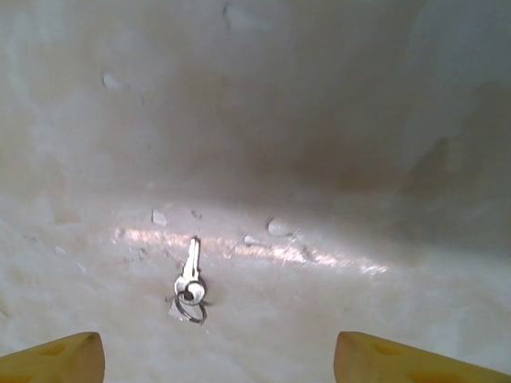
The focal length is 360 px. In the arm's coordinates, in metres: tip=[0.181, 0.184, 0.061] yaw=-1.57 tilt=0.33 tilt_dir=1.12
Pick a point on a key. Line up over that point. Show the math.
Key: pixel (188, 276)
Where the gripper would land: (258, 265)
Gap right in the image ≈ -0.028 m
Gap up in the image ≈ -0.009 m
Image right, in the arm's axes = (cos(yaw), sin(yaw)) = (cos(-1.57), sin(-1.57)) = (0.001, -1.000)
Image up, in the arm's axes = (-sin(yaw), cos(yaw)) = (1.000, 0.001)
Move = gap right * image right + gap up * image up = -0.028 * (0.001, -1.000) + (-0.009) * (1.000, 0.001) = (-0.009, 0.028) m
Target = tip + move = (0.181, 0.184) + (-0.009, 0.028) = (0.172, 0.212) m
Distance to move = sqrt((-0.009)^2 + 0.028^2) = 0.029 m
Lined up before the move (within 0.02 m)? 0.029 >= 0.02, so no
